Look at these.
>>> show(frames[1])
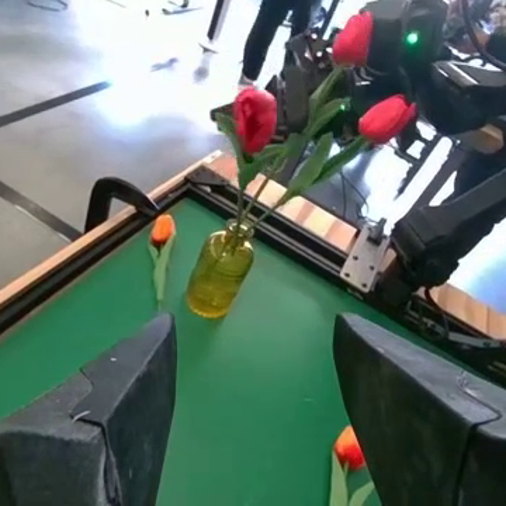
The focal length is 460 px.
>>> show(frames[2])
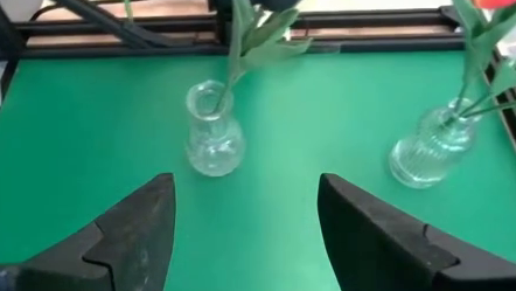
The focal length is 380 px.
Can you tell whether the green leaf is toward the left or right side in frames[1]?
Right.

